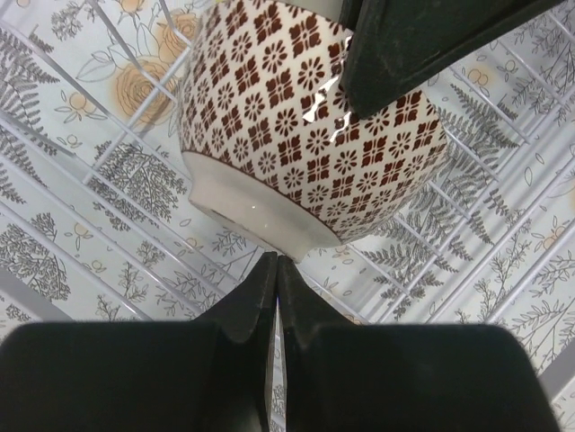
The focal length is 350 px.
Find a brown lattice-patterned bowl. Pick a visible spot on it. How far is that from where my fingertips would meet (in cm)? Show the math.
Where the fingertips would meet: pixel (277, 262), depth ≈ 14.9 cm
Brown lattice-patterned bowl: pixel (300, 175), depth ≈ 11.0 cm
Ahead = object depth - fingertip depth = 11.0 - 14.9 = -3.9 cm
Right of the fingertips ≈ 0.8 cm
Down from the fingertips ≈ -3.1 cm
Straight-line distance = √(ahead² + right² + down²) = √((-3.9)² + 0.8² + (-3.1)²) = 5.0 cm
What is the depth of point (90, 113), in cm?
22.2
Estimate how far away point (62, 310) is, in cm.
23.6
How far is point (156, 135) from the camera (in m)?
0.225
